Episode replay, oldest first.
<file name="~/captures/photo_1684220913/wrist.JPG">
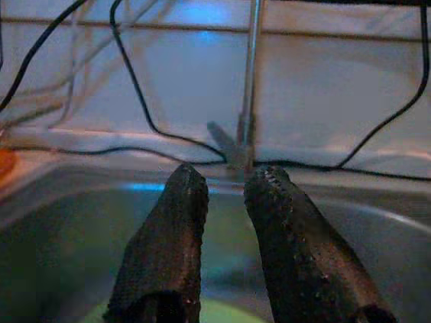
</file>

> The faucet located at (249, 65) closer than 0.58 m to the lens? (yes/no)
yes
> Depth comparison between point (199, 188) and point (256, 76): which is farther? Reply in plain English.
That would be point (256, 76).
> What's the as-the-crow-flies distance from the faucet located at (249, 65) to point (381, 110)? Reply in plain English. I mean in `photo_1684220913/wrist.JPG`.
The distance is about 0.201 m.
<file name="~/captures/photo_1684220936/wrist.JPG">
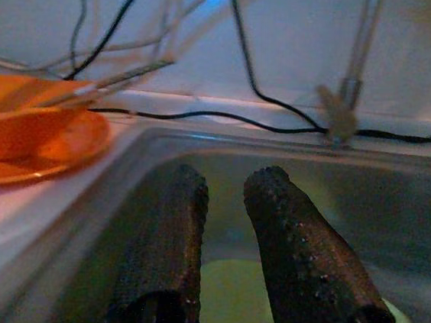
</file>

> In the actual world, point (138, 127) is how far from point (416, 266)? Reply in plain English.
Approximately 0.400 m.
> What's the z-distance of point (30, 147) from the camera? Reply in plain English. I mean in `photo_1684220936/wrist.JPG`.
Approximately 0.272 m.
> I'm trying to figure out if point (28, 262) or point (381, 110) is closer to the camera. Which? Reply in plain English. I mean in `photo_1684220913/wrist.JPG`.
The nearer one is point (28, 262).
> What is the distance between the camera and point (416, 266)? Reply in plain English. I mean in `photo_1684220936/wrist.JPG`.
Somewhere near 0.394 m.
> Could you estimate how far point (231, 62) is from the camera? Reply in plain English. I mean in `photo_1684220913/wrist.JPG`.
It's roughly 0.403 m from the lens.
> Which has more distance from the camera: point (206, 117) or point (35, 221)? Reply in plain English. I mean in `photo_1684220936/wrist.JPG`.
Point (206, 117).
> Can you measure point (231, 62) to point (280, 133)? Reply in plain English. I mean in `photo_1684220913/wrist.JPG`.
I get 0.123 m.
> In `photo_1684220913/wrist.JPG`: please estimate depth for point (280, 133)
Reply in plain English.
The depth is 0.443 m.
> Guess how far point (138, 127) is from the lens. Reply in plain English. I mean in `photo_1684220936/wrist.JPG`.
The depth is 0.400 m.
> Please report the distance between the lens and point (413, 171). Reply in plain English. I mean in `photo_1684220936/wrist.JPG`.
Roughly 0.365 m from the viewpoint.
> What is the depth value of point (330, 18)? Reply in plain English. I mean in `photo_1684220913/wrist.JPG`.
It's about 0.373 m away.
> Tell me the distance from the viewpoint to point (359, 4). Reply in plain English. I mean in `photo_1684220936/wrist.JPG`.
Around 0.367 m.
